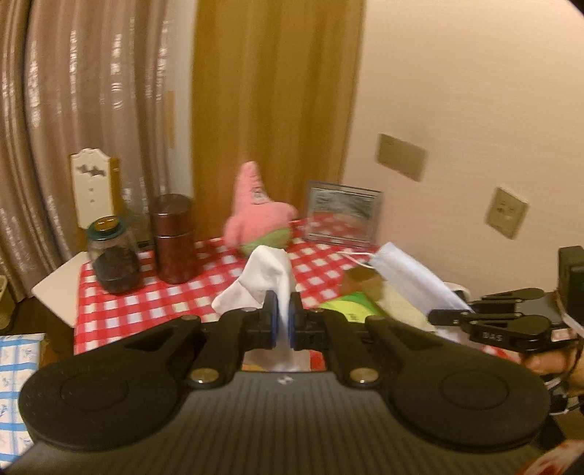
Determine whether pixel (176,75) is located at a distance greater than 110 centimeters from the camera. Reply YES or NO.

NO

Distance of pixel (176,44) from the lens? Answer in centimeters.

95.8 centimeters, roughly.

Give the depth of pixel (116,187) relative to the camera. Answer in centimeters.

About 94.7 centimeters from the camera.

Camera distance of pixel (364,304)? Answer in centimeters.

That's 51.0 centimeters.

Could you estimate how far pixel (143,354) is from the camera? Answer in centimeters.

Estimated at 6.2 centimeters.

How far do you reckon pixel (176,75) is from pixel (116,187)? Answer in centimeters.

~50.1 centimeters

